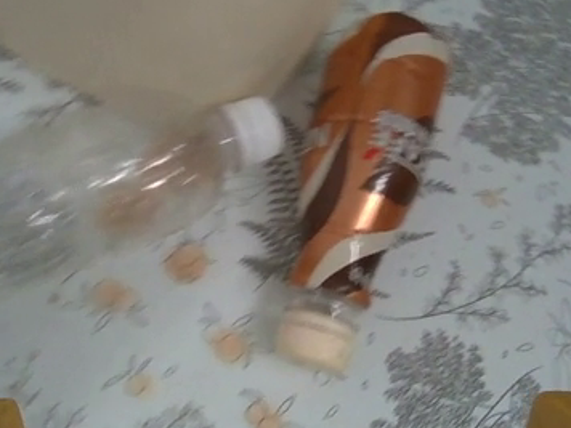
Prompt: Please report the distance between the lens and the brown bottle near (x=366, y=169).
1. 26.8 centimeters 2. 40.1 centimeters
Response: 1.

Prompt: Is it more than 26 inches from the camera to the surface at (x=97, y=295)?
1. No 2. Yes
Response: 1.

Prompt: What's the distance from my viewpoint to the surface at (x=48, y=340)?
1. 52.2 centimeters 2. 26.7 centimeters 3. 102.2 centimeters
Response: 2.

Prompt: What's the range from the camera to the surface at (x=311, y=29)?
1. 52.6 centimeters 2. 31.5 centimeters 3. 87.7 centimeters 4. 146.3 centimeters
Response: 2.

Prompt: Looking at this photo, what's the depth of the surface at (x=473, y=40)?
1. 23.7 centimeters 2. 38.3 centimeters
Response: 2.

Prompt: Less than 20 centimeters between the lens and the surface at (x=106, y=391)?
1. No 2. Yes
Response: 1.

